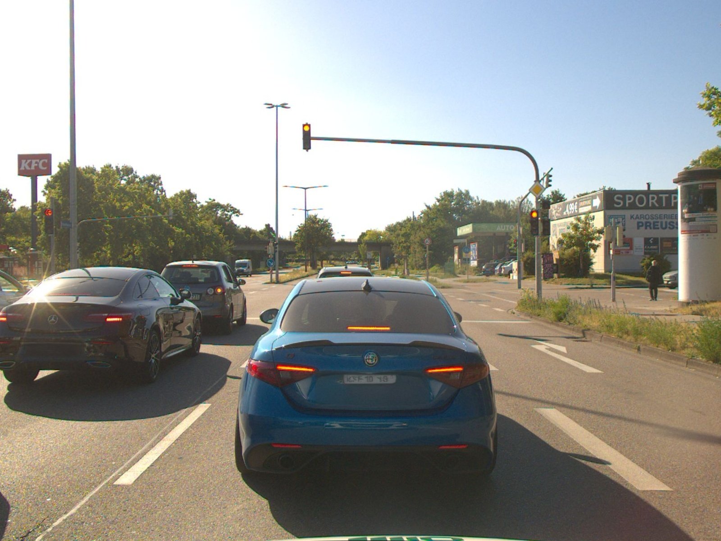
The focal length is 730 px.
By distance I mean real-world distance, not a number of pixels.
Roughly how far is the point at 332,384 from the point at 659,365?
29.4ft

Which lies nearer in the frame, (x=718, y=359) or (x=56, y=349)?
(x=56, y=349)

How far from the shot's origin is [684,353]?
1232cm

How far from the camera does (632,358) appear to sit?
12750 mm

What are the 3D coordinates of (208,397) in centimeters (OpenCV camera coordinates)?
(-176, 141, 847)

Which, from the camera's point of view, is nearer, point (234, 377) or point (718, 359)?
point (234, 377)

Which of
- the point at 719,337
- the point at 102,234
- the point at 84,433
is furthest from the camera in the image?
the point at 102,234

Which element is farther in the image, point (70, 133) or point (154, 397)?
point (70, 133)

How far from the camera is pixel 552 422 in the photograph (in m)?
7.32

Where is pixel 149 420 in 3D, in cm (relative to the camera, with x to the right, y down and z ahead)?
(-209, 141, 724)

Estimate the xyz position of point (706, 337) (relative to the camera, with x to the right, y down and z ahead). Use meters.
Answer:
(5.45, 1.00, 11.42)

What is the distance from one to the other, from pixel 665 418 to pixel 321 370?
183 inches

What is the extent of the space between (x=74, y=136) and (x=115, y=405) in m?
19.9

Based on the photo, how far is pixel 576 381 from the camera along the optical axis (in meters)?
9.99

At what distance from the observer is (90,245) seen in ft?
230

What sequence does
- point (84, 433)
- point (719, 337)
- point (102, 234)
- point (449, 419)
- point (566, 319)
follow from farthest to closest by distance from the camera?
point (102, 234) → point (566, 319) → point (719, 337) → point (84, 433) → point (449, 419)

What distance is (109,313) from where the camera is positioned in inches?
339

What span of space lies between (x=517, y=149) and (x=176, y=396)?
1874 centimetres

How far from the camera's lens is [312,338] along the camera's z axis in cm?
476

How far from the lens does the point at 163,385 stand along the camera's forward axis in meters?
9.17

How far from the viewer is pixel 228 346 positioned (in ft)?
45.0

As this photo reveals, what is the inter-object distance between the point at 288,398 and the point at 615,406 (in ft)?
16.4

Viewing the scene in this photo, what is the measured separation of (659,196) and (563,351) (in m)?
46.3
